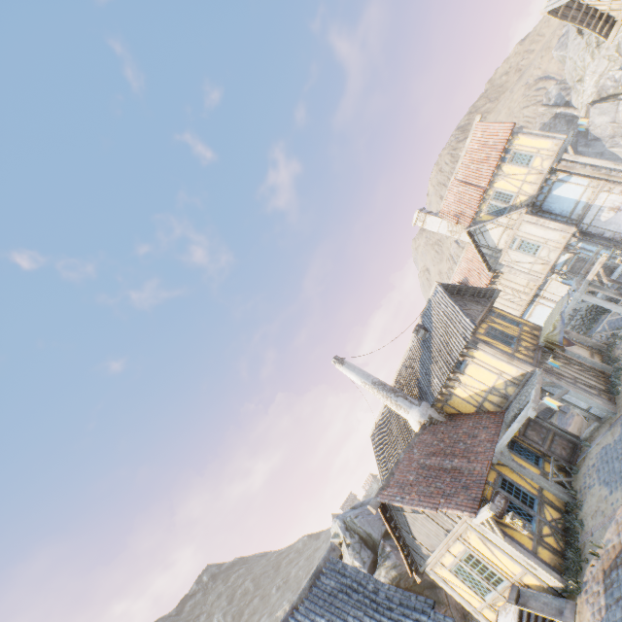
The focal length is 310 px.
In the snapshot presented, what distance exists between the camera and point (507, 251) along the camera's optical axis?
22.1 metres

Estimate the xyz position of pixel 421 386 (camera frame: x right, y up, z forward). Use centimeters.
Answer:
(643, -439, 1814)

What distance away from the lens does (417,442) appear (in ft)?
50.5

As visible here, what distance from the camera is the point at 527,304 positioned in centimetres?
2364

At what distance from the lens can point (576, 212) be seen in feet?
65.7

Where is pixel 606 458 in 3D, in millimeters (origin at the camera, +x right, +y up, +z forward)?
(10675, -5311, 11219)

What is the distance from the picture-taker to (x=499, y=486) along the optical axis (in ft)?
38.9

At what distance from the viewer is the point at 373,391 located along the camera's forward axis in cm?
1838

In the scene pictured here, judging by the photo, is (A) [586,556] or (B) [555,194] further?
(B) [555,194]

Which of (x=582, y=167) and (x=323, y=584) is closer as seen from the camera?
(x=323, y=584)

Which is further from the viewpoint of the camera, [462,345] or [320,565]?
[462,345]

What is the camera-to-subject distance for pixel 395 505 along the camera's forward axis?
12.6m

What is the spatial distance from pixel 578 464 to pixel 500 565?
19.0 ft

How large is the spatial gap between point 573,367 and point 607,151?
4797 cm

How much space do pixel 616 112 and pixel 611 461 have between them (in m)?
53.7

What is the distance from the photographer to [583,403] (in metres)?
13.1

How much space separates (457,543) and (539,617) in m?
2.60

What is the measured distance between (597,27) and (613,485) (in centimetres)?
1986

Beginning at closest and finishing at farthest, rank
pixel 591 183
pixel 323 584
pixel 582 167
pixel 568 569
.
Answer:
pixel 323 584 → pixel 568 569 → pixel 591 183 → pixel 582 167

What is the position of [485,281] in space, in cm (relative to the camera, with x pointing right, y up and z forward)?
(1380, 235, 2461)

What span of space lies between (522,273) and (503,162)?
7.70 m

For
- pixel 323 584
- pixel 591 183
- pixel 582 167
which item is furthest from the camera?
pixel 582 167

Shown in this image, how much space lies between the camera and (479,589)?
1118 centimetres
